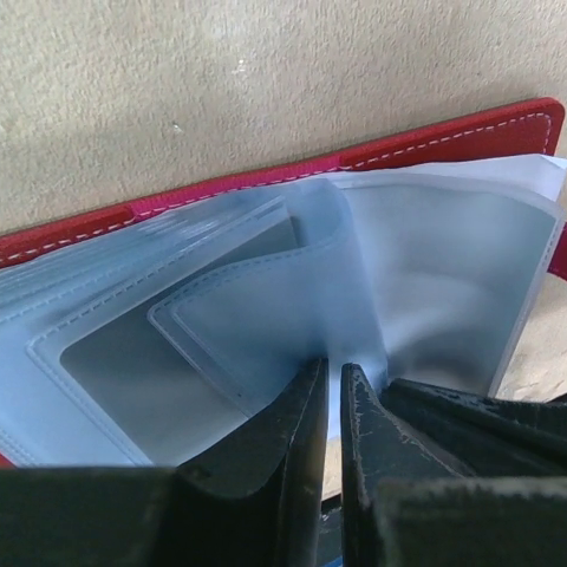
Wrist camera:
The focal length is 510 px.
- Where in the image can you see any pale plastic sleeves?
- (x=421, y=272)
